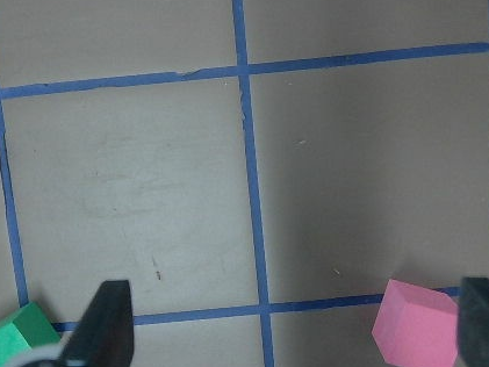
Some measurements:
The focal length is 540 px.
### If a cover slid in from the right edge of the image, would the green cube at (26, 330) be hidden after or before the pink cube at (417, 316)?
after

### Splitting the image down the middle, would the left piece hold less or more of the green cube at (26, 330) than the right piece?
more

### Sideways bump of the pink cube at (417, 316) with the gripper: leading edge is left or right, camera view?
right

